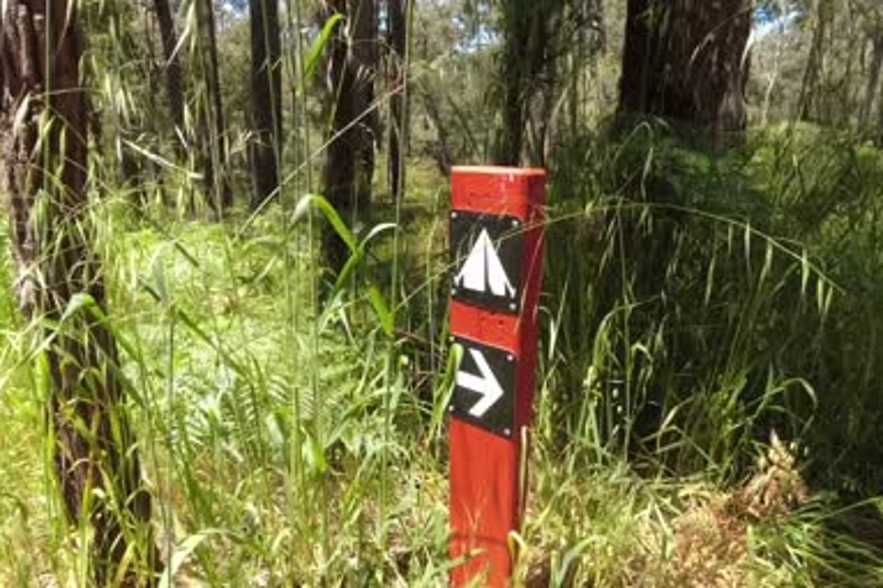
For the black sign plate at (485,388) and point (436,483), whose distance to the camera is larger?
point (436,483)
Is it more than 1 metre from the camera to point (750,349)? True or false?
true
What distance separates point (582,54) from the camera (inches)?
approximately 58.9 inches
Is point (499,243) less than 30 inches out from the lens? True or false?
false
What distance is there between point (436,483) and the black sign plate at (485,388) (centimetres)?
approximately 32.8 centimetres
